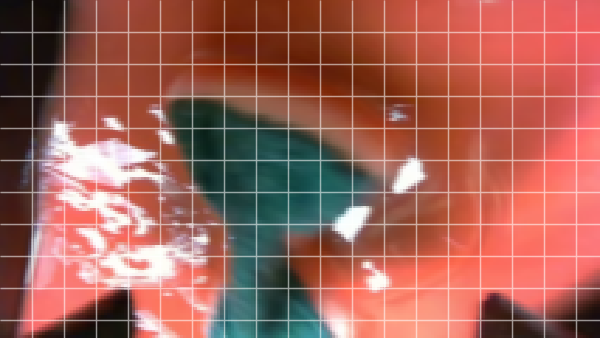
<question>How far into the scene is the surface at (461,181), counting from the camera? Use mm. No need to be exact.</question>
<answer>107 millimetres</answer>
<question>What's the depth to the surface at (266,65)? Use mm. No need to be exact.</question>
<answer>94 millimetres</answer>
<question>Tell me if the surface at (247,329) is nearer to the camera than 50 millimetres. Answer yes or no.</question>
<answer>no</answer>
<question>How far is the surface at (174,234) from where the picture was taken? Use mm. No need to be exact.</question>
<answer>129 millimetres</answer>
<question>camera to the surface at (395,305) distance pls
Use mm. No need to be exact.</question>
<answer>140 millimetres</answer>
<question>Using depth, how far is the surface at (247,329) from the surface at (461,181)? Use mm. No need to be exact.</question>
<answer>79 millimetres</answer>
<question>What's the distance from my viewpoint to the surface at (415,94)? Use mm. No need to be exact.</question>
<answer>95 millimetres</answer>
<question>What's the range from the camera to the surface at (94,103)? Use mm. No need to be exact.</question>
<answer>106 millimetres</answer>
